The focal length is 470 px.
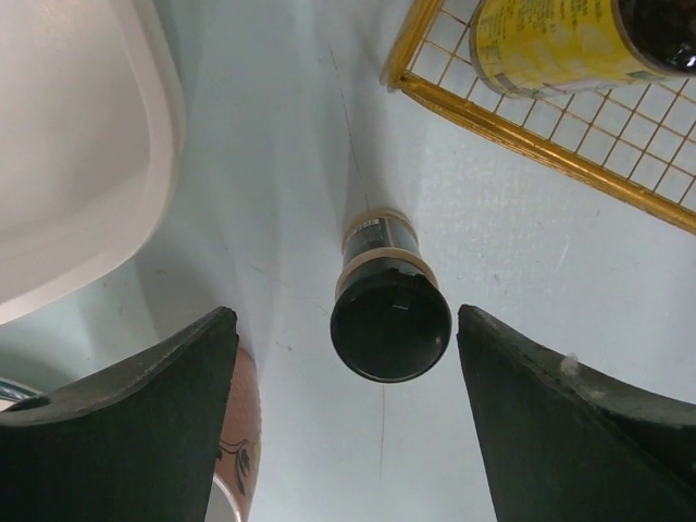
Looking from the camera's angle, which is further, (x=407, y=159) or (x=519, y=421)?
(x=407, y=159)

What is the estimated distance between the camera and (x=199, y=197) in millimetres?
251

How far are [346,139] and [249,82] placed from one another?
0.181ft

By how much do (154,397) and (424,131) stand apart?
190 mm

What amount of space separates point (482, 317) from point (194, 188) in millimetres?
177

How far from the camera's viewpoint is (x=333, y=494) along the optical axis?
0.31m

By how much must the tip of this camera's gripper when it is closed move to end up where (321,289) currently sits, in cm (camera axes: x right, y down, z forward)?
(-1.5, -0.1, 11.6)

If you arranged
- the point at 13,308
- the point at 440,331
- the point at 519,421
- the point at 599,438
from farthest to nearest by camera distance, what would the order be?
the point at 13,308, the point at 440,331, the point at 519,421, the point at 599,438

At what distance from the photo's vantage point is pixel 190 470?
0.11 metres

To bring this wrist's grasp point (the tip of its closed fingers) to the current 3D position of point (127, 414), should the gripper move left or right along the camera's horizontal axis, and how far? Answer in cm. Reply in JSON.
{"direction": "left", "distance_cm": 3.6}

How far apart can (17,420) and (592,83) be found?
138mm

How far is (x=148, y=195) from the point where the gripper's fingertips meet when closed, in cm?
8.5

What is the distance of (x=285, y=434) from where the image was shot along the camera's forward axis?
29.9cm

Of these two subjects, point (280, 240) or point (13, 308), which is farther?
point (280, 240)

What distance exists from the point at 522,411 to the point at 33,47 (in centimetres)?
26.8

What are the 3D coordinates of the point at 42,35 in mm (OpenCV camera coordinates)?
(-148, -110, 225)

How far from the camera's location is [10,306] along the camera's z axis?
18.5cm

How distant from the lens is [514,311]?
26.5 centimetres

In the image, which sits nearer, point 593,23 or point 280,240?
point 593,23

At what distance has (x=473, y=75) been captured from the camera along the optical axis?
0.23 metres

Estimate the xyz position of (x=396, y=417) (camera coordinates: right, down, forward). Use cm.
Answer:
(3.0, 9.7, 29.1)

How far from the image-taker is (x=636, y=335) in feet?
0.87

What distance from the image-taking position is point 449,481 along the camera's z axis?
30.7 centimetres

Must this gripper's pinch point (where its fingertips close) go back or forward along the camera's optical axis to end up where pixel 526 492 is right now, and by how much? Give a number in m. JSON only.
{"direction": "back", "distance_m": 0.056}

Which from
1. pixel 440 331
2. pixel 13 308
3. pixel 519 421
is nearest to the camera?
pixel 519 421

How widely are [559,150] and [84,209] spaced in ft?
0.82

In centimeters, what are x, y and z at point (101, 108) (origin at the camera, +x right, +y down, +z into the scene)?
(-12.4, -7.7, 23.5)
